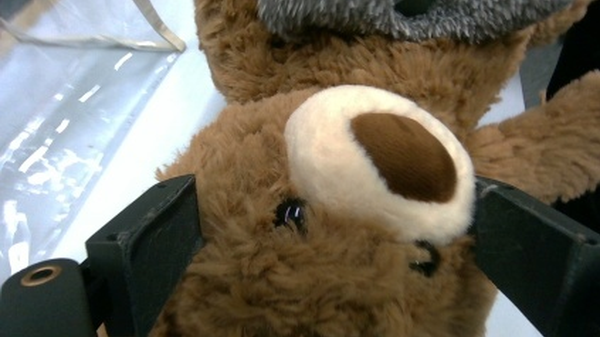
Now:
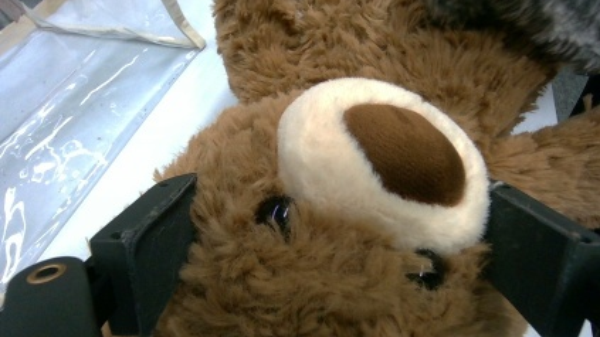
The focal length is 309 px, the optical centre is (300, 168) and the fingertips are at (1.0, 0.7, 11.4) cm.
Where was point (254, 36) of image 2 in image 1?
[242, 35]
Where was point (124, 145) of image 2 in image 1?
[115, 150]
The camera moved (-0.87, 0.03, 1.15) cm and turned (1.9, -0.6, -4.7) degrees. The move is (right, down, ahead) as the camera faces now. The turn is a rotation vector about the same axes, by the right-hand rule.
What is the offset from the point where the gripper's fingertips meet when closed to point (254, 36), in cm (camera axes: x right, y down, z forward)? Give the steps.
Same point in image 1: (242, 35)
Lens distortion: too large to triangulate
Depth ≈ 15.4 cm
Right of the camera = (x - centre x) · depth / focal length = (254 - 300) · 15.4 / 309 = -2.3 cm
Down from the camera = (y - centre y) · depth / focal length = (36 - 168) · 15.4 / 309 = -6.6 cm
From the fingertips = (right, down, depth) - fingertips = (-2.3, -6.6, 15.4) - (1.0, 0.7, 11.4) = (-3.3, -7.3, 4.0) cm
Between the fingers? no
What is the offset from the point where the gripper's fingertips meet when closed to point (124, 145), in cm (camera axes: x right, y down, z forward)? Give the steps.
Same point in image 1: (115, 150)
Lens distortion: small
Corrected for the turn = (115, 150) rotated by (-1.9, 0.6, 4.7) degrees = (121, 146)
Disparity in x = 121 - 124 = -3 px, too small to triangulate
Depth ≈ 23.7 cm
Right of the camera ≈ -13.7 cm
Down from the camera ≈ -1.8 cm
From the fingertips = (right, down, depth) - fingertips = (-13.7, -1.8, 23.7) - (1.0, 0.7, 11.4) = (-14.7, -2.5, 12.3) cm
Between the fingers? no
